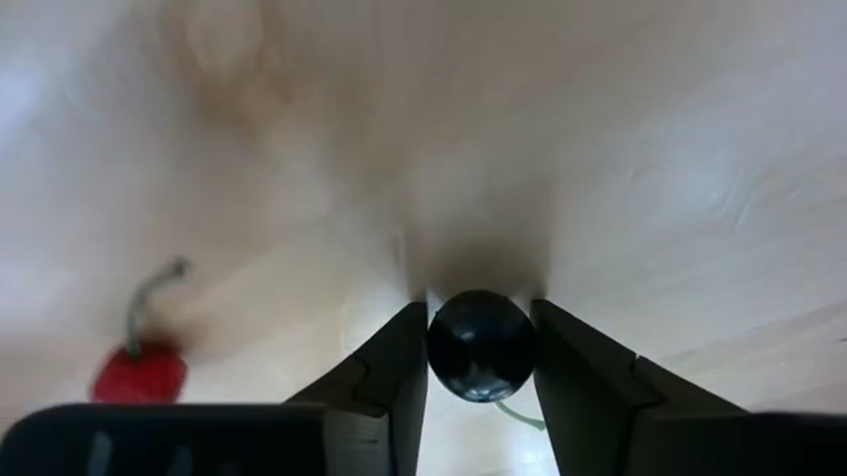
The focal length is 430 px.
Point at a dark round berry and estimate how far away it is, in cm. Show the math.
Pixel: (483, 345)
Edge pixels: (441, 307), (521, 386)
Size in the image = √((521 − 441)² + (386 − 307)²) = 112 px
Real size ≈ 2.5 cm
Distance from the camera = focal length × real size / size in the image = 430 × 2.5 / 112 = 9.6 cm
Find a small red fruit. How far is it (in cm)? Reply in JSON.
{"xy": [136, 374], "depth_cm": 10.8}
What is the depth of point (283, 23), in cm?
6.4
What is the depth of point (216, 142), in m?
0.076
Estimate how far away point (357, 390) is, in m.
0.062
